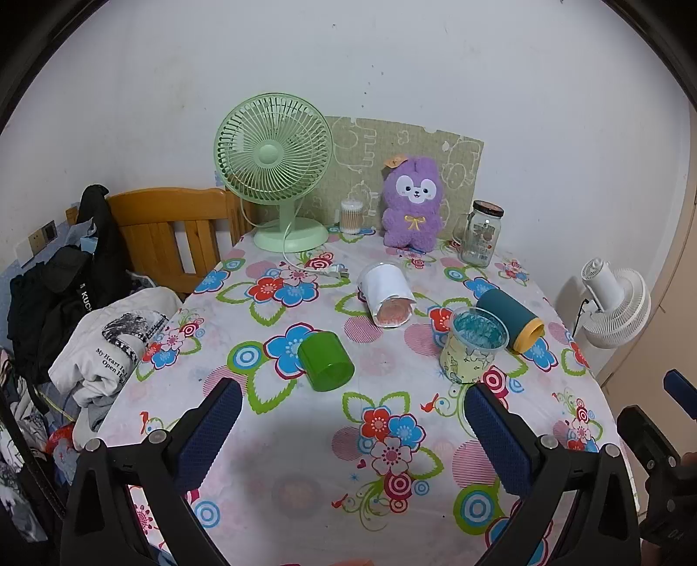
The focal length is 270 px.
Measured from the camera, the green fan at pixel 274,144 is 15.0 inches away.
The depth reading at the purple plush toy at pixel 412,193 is 21.5 inches.
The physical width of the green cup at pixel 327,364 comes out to 1.9 inches.
